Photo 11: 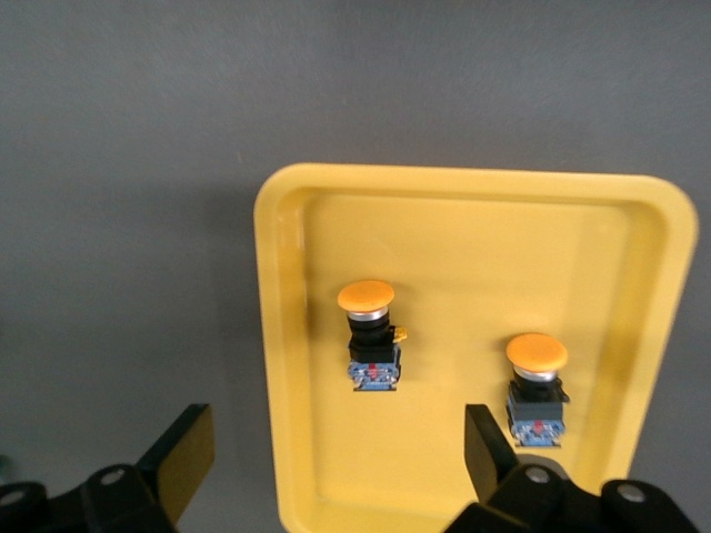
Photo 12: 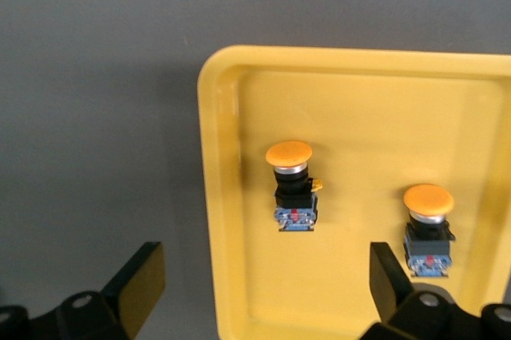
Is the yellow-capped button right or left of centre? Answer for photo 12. right
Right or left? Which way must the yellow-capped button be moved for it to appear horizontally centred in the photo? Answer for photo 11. left
